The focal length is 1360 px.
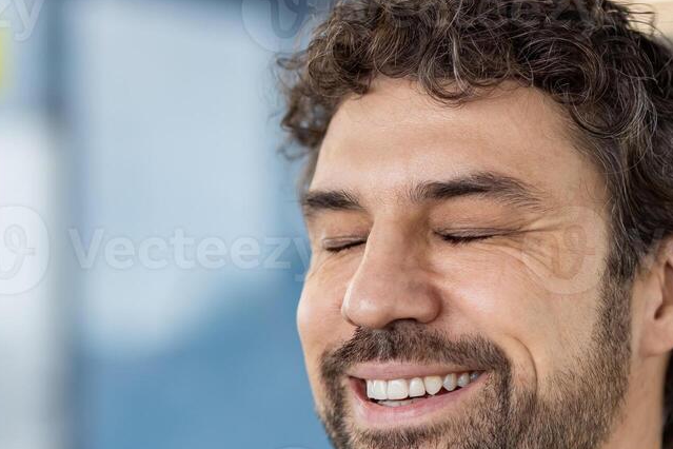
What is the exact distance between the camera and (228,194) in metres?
2.94

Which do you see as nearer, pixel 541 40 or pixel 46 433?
pixel 541 40

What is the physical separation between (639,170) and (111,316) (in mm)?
1539

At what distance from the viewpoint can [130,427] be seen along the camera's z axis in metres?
2.93

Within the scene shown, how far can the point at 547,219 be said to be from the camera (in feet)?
5.12

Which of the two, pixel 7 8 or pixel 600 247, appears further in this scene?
pixel 7 8

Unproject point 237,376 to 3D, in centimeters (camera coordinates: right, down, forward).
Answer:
(-21, 33, 293)

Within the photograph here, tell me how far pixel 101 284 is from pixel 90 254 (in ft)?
0.22

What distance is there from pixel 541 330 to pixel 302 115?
0.64 m

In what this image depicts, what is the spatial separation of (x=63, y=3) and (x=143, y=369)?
0.81 meters

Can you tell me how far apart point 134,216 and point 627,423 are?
1.52m

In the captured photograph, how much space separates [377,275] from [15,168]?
1650 mm

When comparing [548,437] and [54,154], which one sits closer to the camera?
[548,437]

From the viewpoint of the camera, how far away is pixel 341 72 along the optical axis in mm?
1686

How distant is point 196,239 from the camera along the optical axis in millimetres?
2944

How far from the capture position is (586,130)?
164 cm

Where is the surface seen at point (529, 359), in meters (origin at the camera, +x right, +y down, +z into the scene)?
(0.21, 0.15, 1.51)

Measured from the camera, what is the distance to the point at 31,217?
9.63ft

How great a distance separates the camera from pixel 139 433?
9.61 ft

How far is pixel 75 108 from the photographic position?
297cm

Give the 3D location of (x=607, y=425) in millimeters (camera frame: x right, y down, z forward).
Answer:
(320, 237, 1597)
